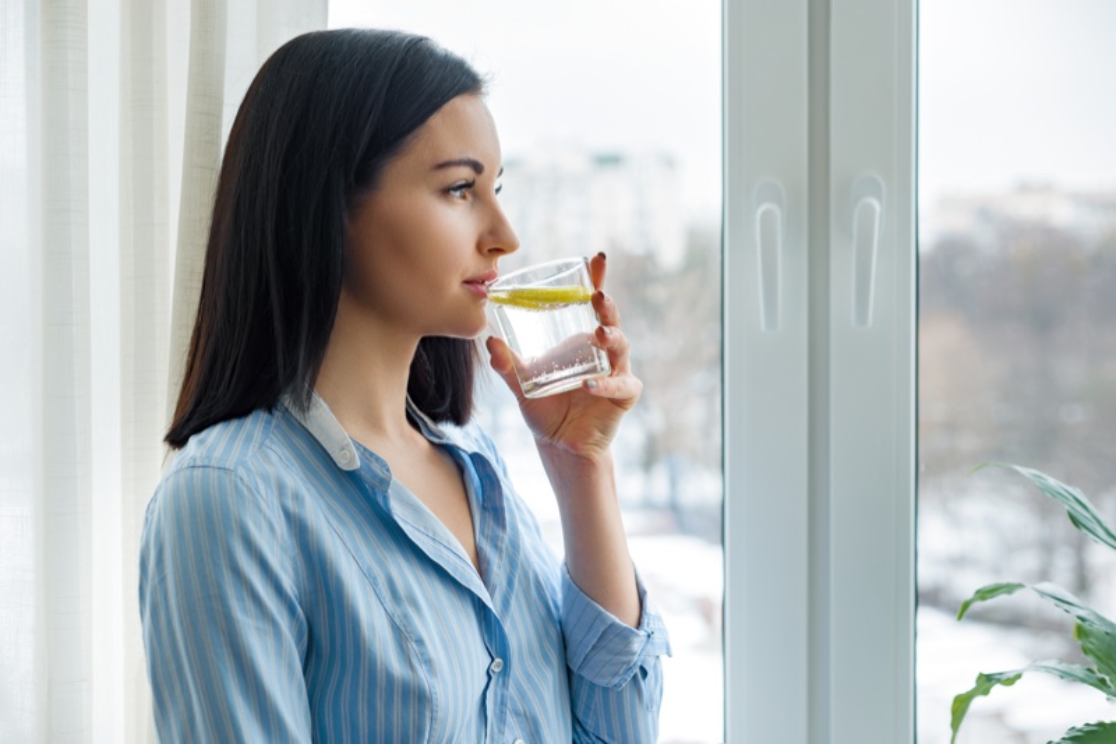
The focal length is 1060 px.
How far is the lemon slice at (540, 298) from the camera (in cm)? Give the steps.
Opposite edges: (489, 299), (592, 297)
True size ≈ 9.8 cm
Apparent size = √((592 − 489)² + (299 − 297)²) = 103 px
Depth = focal length × true size ÷ apparent size = 1060 × 9.8 ÷ 103 = 100.9 cm
